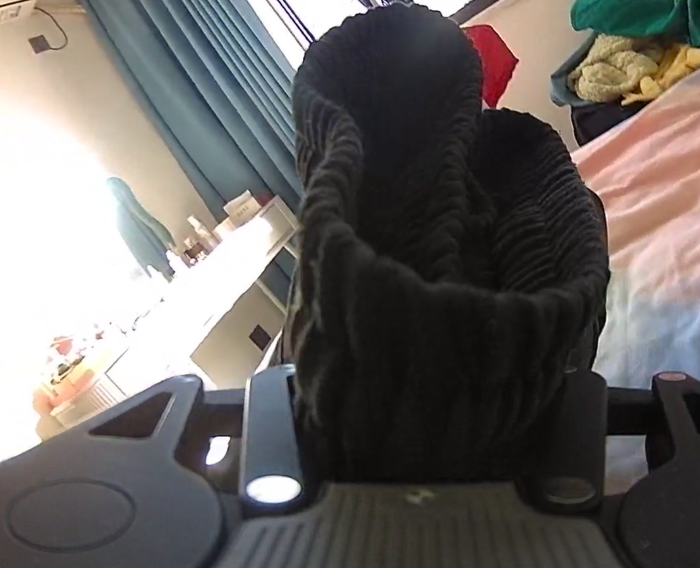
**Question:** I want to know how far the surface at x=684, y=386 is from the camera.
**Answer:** 7.4 centimeters

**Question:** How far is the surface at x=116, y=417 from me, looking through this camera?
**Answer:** 7.8 centimeters

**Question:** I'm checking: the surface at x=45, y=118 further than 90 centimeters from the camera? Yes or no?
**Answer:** yes

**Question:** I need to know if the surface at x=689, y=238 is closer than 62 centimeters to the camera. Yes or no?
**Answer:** yes

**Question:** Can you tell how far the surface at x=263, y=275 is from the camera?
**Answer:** 226.5 centimeters

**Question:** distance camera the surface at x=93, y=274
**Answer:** 169.4 centimeters

